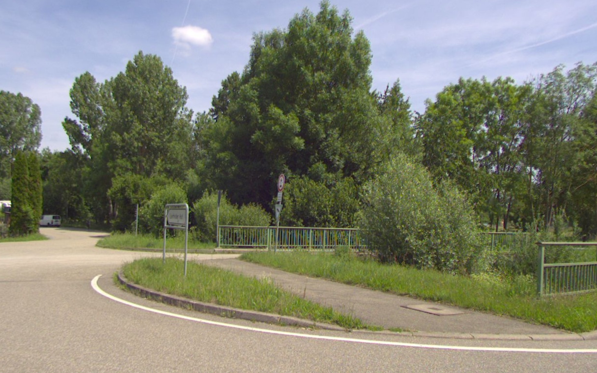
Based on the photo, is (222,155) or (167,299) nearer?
(167,299)

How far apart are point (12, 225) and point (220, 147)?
19126 millimetres

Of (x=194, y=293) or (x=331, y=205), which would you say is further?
(x=331, y=205)

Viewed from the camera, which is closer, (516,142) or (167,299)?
(167,299)

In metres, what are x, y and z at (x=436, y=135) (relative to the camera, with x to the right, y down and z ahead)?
(9.00, -3.16, 33.69)

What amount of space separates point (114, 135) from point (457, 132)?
3953 centimetres

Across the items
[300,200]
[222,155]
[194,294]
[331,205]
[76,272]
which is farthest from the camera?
[222,155]

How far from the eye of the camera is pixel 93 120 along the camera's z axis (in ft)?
229

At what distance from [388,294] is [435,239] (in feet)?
17.4

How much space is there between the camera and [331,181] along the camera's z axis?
89.9 feet

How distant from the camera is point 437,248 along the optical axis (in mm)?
14969

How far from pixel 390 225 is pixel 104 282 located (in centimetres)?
883

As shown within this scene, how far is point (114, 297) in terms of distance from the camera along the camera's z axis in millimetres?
8226

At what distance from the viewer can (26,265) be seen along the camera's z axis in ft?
41.4

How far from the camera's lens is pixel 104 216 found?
7472cm

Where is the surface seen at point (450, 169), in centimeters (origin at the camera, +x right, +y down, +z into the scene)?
(975, -101, 3309)

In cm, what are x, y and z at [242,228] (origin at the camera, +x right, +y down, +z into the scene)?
(-274, 193, 2329)

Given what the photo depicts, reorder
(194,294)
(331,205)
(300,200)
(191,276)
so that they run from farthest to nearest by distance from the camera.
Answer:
(331,205)
(300,200)
(191,276)
(194,294)

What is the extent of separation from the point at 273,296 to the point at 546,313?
13.3 feet

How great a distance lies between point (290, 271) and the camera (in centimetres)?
1302

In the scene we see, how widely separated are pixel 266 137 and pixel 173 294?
21.6 m

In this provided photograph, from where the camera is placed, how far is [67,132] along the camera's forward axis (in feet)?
222

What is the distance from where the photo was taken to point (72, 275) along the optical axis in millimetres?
10881
